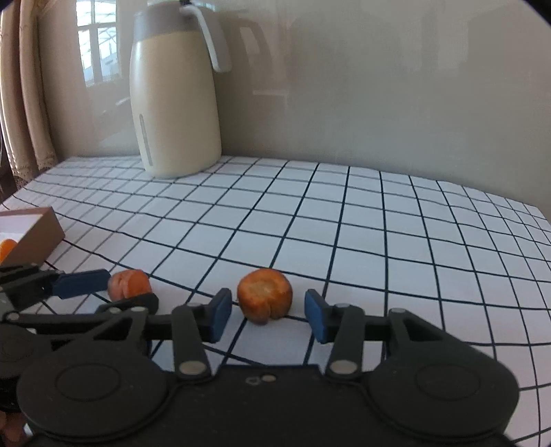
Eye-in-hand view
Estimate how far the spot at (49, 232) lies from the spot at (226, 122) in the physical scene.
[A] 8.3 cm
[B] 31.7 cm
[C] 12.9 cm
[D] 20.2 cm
B
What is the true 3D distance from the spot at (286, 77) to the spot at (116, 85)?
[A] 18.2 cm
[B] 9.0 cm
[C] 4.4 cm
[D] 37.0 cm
D
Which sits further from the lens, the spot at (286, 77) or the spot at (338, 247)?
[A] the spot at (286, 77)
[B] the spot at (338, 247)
A
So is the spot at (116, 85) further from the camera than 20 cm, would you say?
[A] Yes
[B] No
A
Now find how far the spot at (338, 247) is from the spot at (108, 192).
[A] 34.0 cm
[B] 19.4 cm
A
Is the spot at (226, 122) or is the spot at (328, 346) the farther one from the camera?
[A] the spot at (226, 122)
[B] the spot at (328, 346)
A
